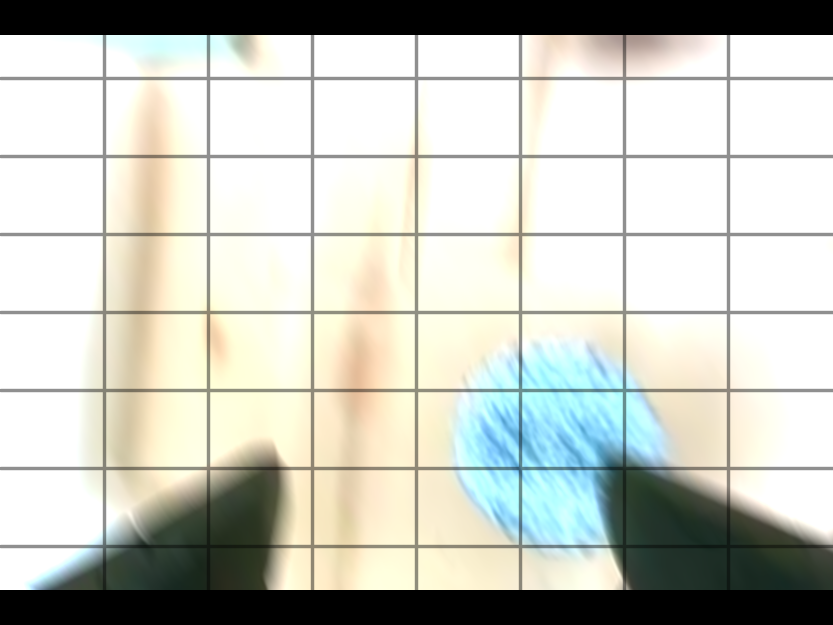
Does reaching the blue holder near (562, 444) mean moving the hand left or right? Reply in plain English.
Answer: The side of the gripper that the blue holder near (562, 444) is on is the right.
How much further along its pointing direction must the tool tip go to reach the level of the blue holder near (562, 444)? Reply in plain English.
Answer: Ignoring sideways offset, the blue holder near (562, 444) is ahead of the fingertips along the approach axis by 3.9 inches.
